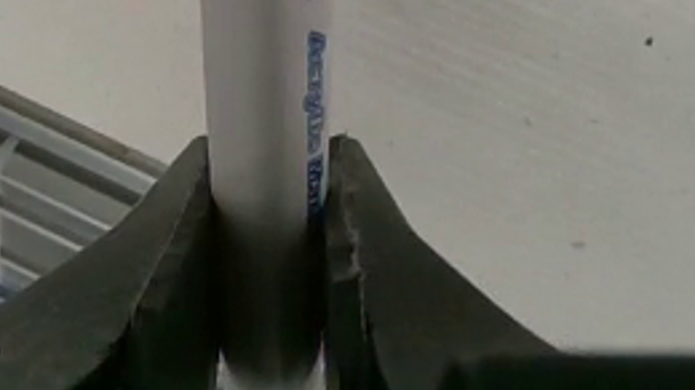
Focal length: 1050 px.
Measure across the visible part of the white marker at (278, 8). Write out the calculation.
Real span: about 1.2 cm
Edges: (201, 8), (330, 8)
Span in pixels = 330 - 201 = 129 px
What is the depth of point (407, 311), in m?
0.087
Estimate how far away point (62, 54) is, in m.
0.261
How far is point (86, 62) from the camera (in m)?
0.259
